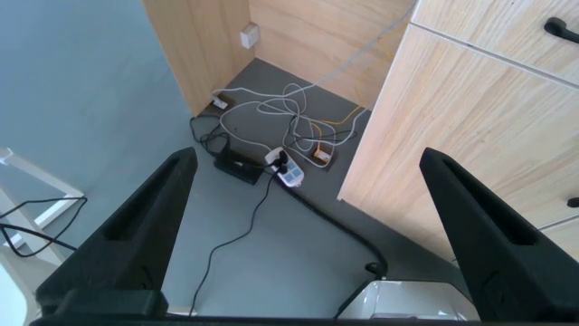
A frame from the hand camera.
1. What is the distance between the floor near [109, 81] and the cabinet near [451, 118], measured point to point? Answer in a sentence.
The straight-line distance between the floor near [109, 81] and the cabinet near [451, 118] is 1.53 m.
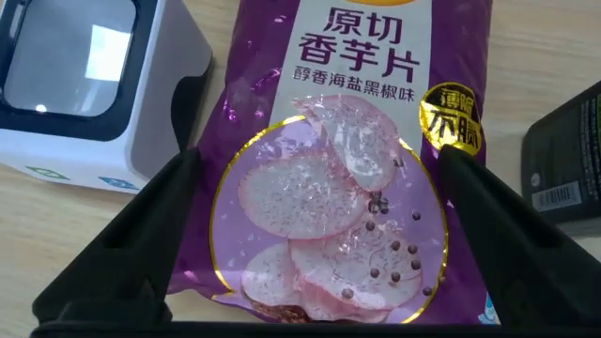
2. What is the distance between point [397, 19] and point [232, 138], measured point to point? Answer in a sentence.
The straight-line distance between point [397, 19] and point [232, 138] is 0.10 m.
